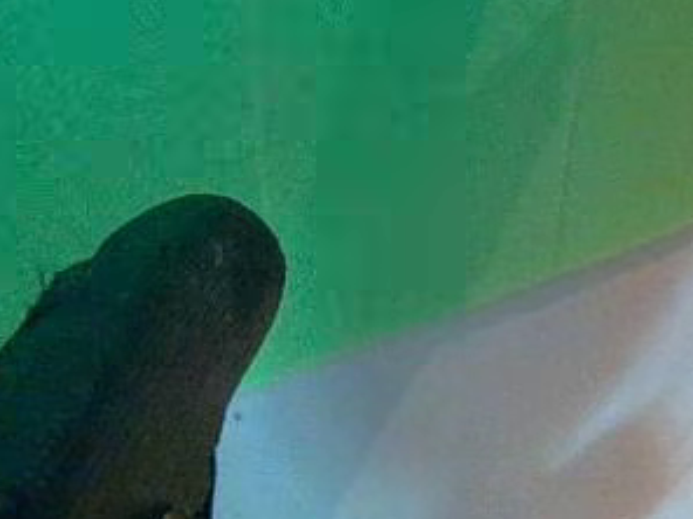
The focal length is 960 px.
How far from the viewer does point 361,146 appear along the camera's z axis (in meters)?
0.31

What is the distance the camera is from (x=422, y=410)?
17.42 inches

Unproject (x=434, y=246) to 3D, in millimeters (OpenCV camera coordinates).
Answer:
(34, -5, 364)

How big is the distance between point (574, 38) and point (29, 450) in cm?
29.3

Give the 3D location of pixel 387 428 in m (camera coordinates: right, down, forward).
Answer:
(0.019, 0.076, 0.439)

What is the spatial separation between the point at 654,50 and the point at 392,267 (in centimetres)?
12.9

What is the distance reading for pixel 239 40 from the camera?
0.27m

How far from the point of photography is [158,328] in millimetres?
77

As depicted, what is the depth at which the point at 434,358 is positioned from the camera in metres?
0.42

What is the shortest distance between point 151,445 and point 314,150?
23.8 cm

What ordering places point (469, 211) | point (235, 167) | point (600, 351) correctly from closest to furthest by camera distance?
1. point (235, 167)
2. point (469, 211)
3. point (600, 351)

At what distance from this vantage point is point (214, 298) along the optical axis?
87 millimetres

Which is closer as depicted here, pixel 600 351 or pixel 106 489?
pixel 106 489

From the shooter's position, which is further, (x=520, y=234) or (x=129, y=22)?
(x=520, y=234)

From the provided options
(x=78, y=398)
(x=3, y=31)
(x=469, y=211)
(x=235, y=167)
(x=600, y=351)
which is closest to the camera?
(x=78, y=398)

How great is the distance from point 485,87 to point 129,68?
0.401 ft

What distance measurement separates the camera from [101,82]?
25.8 centimetres

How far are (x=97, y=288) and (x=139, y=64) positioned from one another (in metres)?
0.19

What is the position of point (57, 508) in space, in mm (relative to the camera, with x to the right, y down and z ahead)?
(-18, 16, 65)

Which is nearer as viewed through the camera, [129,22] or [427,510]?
[129,22]

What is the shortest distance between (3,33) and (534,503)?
0.43m

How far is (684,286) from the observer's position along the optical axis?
48.1 cm

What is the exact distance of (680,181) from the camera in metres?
0.41
